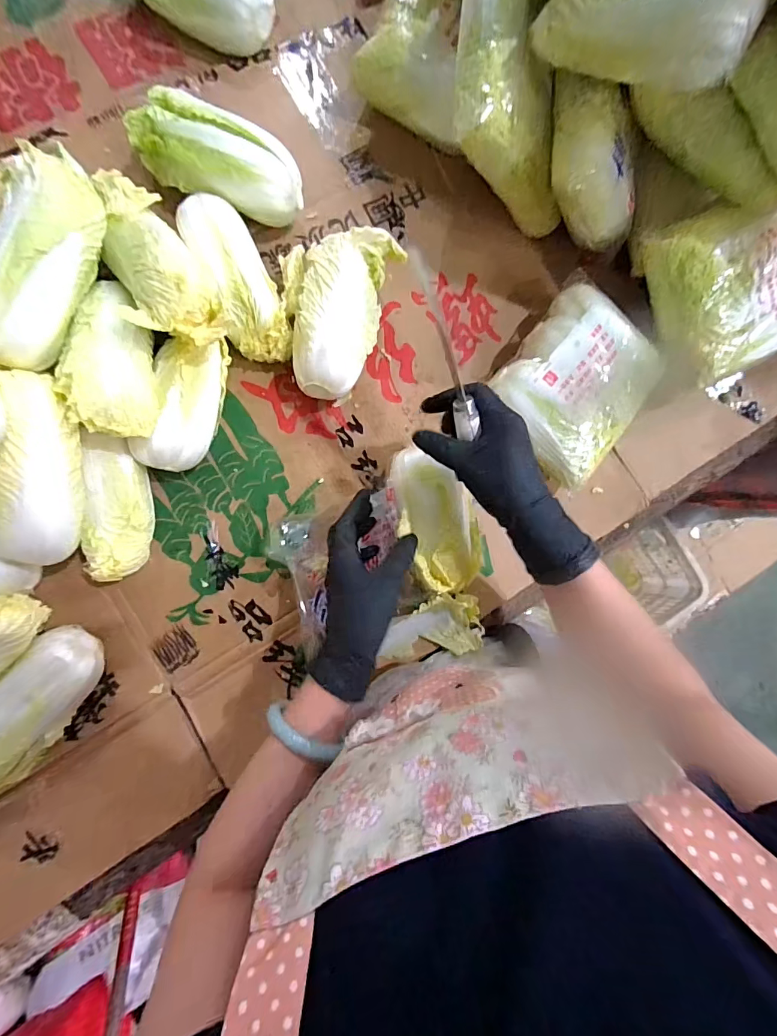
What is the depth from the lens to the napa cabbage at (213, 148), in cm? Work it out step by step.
Edge pixels: (123, 117), (303, 200)
Actual size across the view: about 19.9 cm
Apparent size = sqrt((303 - 123)^2 + (200 - 117)^2) = 198 px
Focal length: about 430 px
Distance from the camera = focal length * actual size / apparent size = 430 * 19.9 / 198 = 43.2 cm
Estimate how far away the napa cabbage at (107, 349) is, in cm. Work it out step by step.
Edge pixels: (101, 280), (121, 438)
Actual size across the view: about 13.5 cm
Apparent size = sqrt((121 - 101)^2 + (438 - 280)^2) = 159 px
Distance from the camera = focal length * actual size / apparent size = 430 * 13.5 / 159 = 36.5 cm
